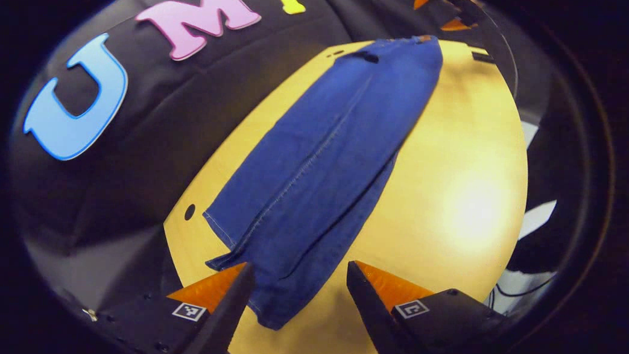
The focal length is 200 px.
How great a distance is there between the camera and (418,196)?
217mm

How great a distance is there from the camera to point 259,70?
1.883ft

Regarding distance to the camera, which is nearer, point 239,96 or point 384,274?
point 384,274

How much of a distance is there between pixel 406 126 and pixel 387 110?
0.208 feet

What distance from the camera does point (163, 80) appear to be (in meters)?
0.33

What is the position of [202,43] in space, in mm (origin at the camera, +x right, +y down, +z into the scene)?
(-306, -440, 354)

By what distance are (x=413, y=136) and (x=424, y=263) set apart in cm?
20.8

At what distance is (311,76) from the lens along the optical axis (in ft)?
2.09

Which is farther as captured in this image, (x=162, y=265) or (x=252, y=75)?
(x=252, y=75)

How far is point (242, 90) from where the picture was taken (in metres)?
0.56

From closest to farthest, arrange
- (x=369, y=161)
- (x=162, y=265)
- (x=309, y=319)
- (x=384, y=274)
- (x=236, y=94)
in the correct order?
(x=384, y=274)
(x=309, y=319)
(x=369, y=161)
(x=162, y=265)
(x=236, y=94)

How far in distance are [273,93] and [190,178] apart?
471 mm

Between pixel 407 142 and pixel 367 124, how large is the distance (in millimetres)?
85

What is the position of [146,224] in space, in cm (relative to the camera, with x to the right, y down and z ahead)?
(-53.3, 17.5, 42.7)

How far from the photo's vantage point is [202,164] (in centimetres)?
56.2

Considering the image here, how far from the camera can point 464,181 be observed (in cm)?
19.4

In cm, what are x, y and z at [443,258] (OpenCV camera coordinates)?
(14.3, 9.9, 15.8)

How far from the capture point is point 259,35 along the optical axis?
49.1 cm

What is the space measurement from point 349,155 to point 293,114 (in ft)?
0.82

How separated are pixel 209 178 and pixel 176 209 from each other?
0.583 ft

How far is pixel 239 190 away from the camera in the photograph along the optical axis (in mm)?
387

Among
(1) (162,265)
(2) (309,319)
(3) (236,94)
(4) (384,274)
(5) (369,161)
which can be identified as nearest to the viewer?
(4) (384,274)

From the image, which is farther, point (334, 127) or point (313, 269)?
point (334, 127)
